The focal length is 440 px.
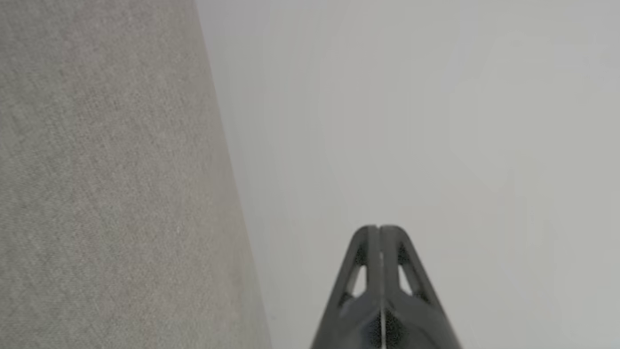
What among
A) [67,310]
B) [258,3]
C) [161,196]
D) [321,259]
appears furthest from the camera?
[321,259]

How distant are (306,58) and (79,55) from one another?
370mm

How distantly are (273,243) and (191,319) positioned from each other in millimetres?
418

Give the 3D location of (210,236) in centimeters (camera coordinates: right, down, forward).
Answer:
(-8.0, 5.0, 37.3)

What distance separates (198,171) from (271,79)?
0.888 feet

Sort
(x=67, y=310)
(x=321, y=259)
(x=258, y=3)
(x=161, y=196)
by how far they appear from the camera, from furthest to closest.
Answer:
(x=321, y=259), (x=258, y=3), (x=161, y=196), (x=67, y=310)

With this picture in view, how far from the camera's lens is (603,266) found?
0.63 metres

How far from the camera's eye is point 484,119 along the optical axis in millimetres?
559

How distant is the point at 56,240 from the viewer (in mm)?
210

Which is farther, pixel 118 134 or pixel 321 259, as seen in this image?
pixel 321 259

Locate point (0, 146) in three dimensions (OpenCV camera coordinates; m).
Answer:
(-0.118, -0.011, 0.186)

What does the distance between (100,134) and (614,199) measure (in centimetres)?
62.4

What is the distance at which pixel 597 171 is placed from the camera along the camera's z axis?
54.8 centimetres

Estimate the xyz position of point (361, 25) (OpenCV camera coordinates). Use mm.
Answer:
(61, -184, 535)

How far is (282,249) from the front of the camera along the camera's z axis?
750mm

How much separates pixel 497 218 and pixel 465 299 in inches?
7.04

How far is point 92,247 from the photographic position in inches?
9.12

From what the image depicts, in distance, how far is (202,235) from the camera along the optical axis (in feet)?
1.17

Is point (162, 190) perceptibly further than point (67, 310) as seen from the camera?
Yes

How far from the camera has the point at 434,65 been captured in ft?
1.77

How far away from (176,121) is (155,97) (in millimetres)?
29

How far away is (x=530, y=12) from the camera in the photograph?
0.47 meters
